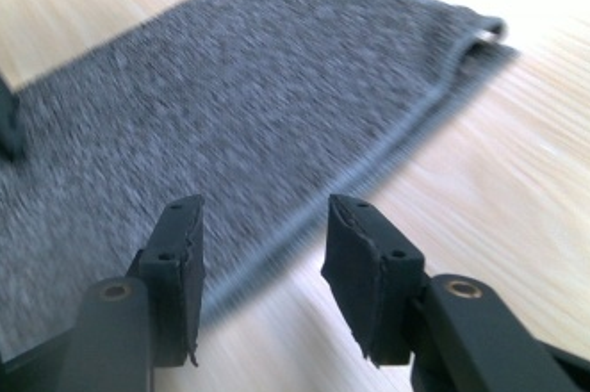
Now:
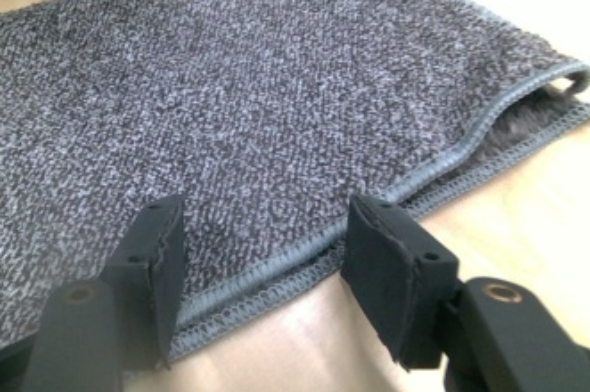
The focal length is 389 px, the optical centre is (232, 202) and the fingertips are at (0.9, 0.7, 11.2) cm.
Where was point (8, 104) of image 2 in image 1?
[98, 127]
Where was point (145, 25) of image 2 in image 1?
[182, 50]
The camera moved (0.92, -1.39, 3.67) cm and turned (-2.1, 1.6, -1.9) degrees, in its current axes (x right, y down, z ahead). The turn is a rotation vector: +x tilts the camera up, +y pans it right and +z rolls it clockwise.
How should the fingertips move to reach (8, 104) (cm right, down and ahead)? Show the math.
Same point in image 1: (98, 127)
Lens distortion: small
Without the rotation = (98, 127) rotated by (2.1, -1.6, 1.9) degrees = (87, 107)
Parallax in x = 87 - 8 = 79 px
Pixels from centre = 87 - 232 = -145 px
Depth = (focal length * move right - pixels from centre * move ahead) / parallax = (389 * 0.92 - (-145) * 3.67) / 79 = (357.88 - (-532.15)) / 79 = 890.03 / 79 = 11.3 cm
Right of the camera = (x - centre x) * depth / focal length = (8 - 232) * 11.3 / 389 = -6.5 cm
Down from the camera = (y - centre y) * depth / focal length = (104 - 202) * 11.3 / 389 = -2.8 cm
Offset = (right, down, depth) - fingertips = (-6.5, -2.8, 11.3) - (0.9, 0.7, 11.2) = (-7.4, -3.5, 0.1) cm
Would closing now pinch that exact spot? no
